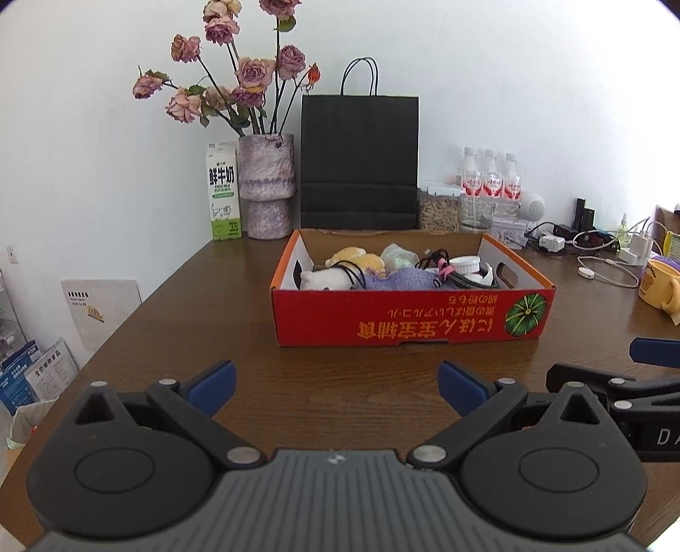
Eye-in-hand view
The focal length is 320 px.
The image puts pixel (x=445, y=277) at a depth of 38 centimeters.
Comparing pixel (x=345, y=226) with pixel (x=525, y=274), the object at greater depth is pixel (x=345, y=226).
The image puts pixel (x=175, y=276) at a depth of 53 centimeters.
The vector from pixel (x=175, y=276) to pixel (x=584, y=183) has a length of 114 centimeters.
